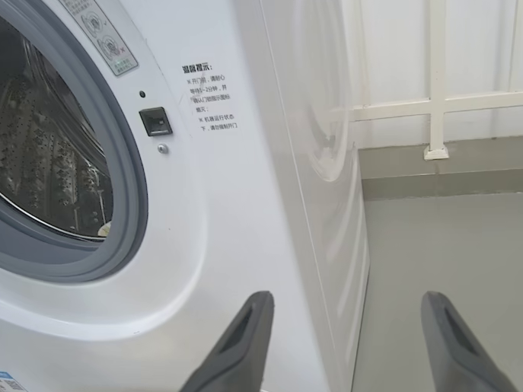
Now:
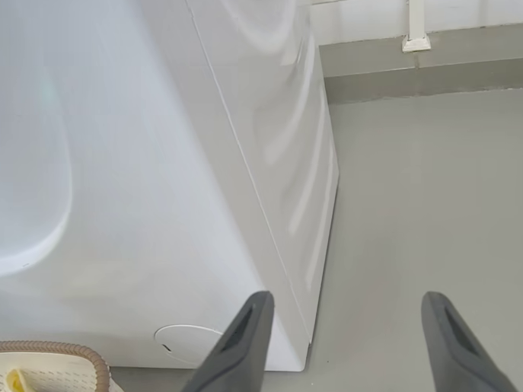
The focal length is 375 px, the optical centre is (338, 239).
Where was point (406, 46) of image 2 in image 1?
[427, 155]
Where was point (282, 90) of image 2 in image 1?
[338, 204]
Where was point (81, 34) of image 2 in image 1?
[235, 188]
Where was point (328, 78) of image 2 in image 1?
[364, 180]
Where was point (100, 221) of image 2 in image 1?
[209, 300]
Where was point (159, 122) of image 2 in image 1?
[272, 239]
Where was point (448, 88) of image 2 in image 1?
[466, 190]
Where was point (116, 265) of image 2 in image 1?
[210, 334]
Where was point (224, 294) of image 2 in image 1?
[289, 362]
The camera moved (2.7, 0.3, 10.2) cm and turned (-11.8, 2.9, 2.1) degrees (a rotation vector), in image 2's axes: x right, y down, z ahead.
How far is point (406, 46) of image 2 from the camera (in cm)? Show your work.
In image 1: (427, 155)
Lens distortion: small
With the camera's turn undone = (427, 155) rotated by (11.8, -2.9, -2.1) degrees = (408, 67)
Parallax in y = 67 - 46 = 21 px
Pixels from centre = 67 - 239 = -172 px
Depth = (focal length * move down - pixels from centre * move ahead) / parallax = (375 * 0.3 - (-172) * 10.2) / 21 = (112.5 - (-1754.4)) / 21 = 1866.9 / 21 = 88.9 cm
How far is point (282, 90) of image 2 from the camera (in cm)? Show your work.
In image 1: (338, 204)
Lens distortion: small
With the camera's turn undone = (338, 204) rotated by (11.8, -2.9, -2.1) degrees = (316, 124)
Parallax in x = 316 - 282 = 34 px
Pixels from centre = 316 - 338 = -22 px
Depth = (focal length * move right - pixels from centre * move ahead) / parallax = (375 * 2.7 - (-22) * 10.2) / 34 = (1012.5 - (-224.4)) / 34 = 1236.9 / 34 = 36.4 cm
